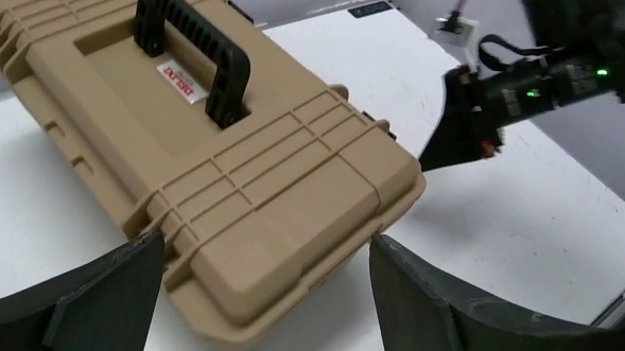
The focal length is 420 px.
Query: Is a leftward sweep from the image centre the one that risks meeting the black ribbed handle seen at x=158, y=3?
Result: yes
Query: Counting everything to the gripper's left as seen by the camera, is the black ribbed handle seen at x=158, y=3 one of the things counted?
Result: yes
